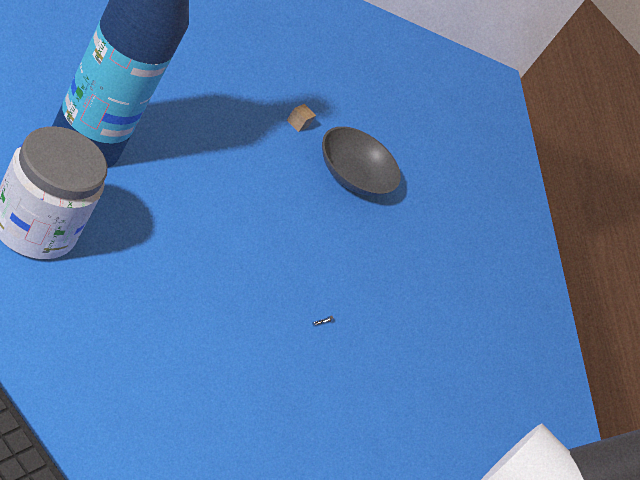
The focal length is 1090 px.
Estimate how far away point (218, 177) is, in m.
1.21
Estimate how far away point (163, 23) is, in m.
1.00
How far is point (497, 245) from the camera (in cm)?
138.2
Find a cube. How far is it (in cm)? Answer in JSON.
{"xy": [301, 117], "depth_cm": 132.2}
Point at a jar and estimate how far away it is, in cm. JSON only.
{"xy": [50, 192], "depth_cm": 94.8}
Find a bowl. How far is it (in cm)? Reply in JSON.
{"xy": [360, 161], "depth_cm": 134.8}
